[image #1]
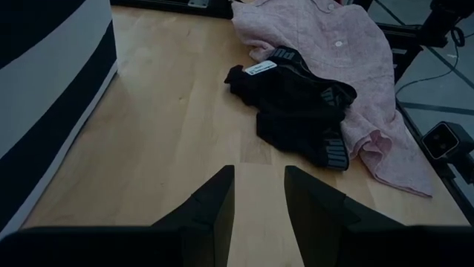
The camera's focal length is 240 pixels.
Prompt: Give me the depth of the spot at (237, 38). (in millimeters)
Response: 560

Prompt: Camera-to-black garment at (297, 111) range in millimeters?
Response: 344

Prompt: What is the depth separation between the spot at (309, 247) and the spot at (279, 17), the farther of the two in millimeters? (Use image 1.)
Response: 401

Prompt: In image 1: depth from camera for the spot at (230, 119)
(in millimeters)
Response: 368

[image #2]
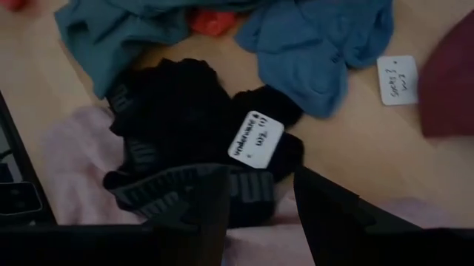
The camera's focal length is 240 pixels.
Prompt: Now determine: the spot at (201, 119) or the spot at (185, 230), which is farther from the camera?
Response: spot at (201, 119)

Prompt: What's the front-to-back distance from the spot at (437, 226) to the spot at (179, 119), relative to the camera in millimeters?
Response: 92

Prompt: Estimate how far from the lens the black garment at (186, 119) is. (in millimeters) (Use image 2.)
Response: 234

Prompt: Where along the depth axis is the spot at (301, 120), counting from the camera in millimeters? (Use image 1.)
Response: 333

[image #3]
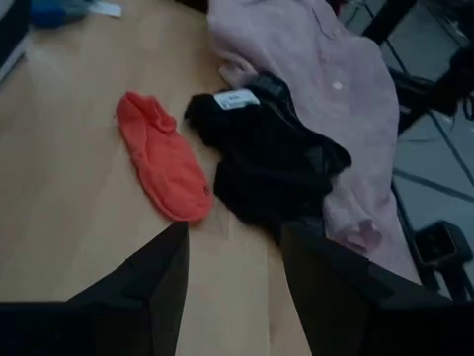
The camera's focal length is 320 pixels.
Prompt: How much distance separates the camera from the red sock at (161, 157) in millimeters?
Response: 317

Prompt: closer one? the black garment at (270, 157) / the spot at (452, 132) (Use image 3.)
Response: black garment at (270, 157)

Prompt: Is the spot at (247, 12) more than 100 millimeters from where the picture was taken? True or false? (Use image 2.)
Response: True

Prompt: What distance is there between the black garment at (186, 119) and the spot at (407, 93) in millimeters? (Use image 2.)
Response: 217

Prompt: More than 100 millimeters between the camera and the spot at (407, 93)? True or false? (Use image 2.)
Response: True

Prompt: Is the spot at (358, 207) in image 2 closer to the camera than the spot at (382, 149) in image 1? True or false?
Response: True

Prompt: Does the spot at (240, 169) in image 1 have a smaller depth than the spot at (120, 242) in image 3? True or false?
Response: False

